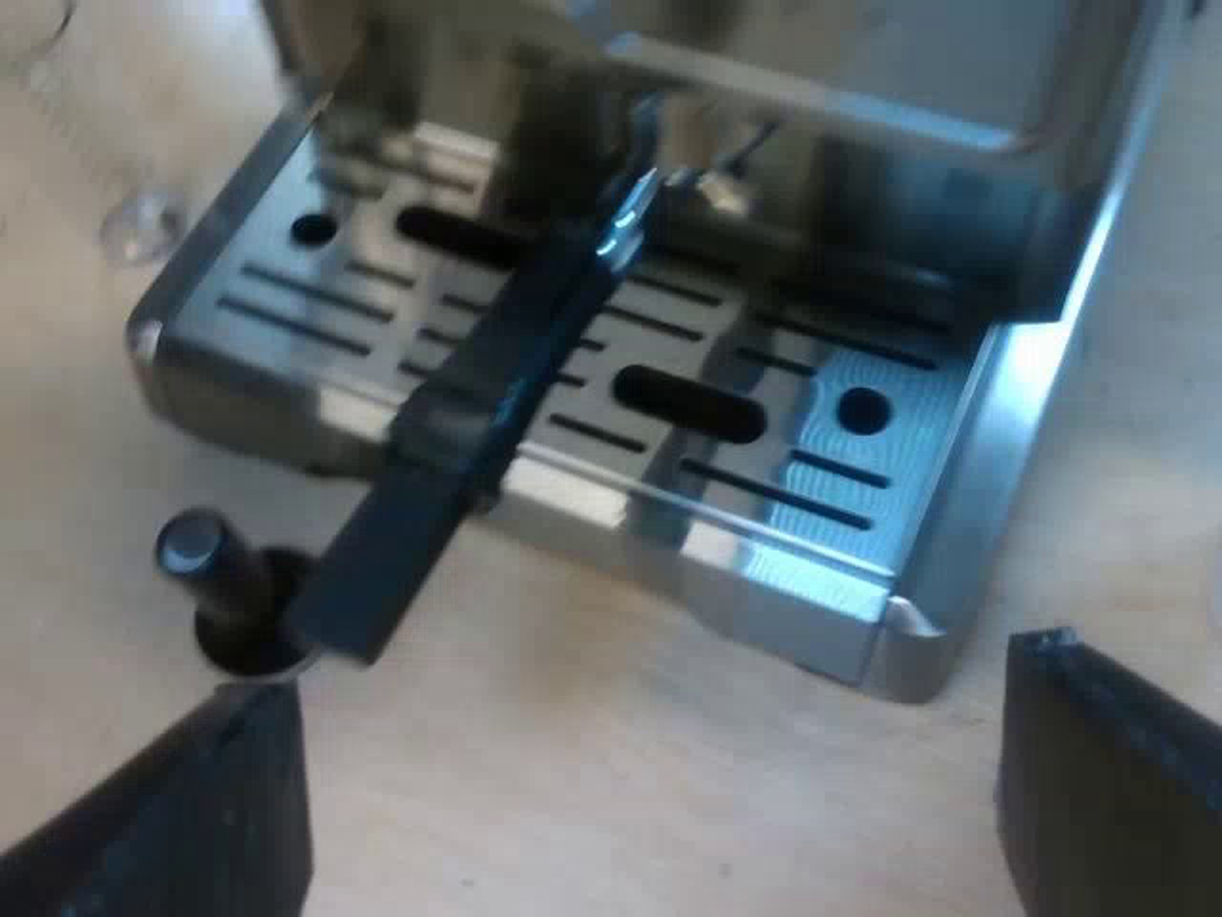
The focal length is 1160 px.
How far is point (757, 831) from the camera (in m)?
0.38
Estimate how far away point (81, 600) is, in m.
0.45
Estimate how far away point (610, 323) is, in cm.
41.6
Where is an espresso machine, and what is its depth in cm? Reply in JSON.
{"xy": [697, 295], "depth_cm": 41.7}
